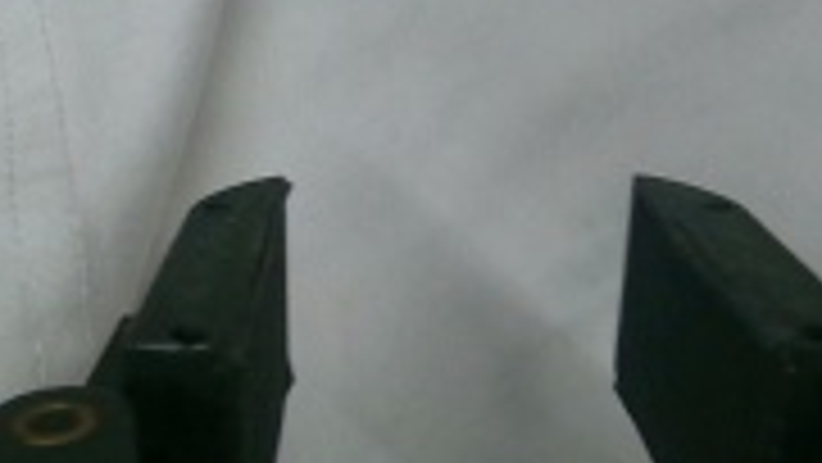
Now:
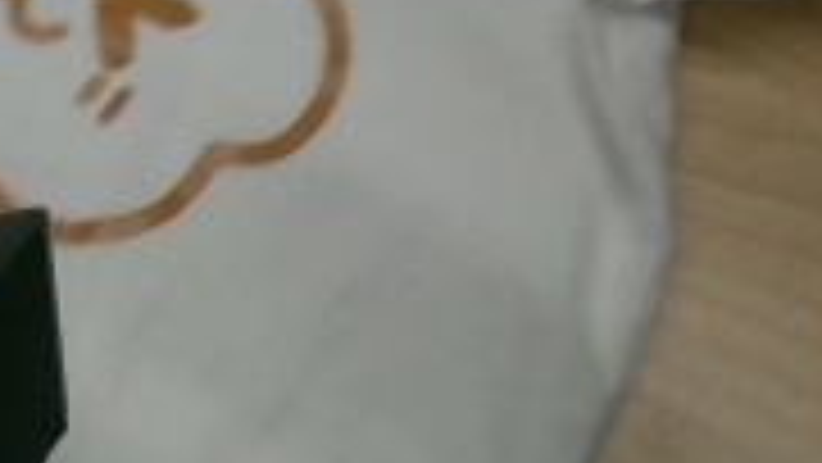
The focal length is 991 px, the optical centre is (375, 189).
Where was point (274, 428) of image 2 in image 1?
out of view
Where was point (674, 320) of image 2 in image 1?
out of view
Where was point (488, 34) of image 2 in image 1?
out of view
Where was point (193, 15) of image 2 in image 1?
out of view
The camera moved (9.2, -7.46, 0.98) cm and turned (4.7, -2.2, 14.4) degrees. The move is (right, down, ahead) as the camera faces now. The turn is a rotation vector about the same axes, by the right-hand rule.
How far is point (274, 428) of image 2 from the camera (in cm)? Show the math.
Same point in image 1: out of view, so can't triangulate
Depth: about 14.5 cm
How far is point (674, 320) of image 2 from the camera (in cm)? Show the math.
Same point in image 1: out of view, so can't triangulate
Depth: about 14.8 cm
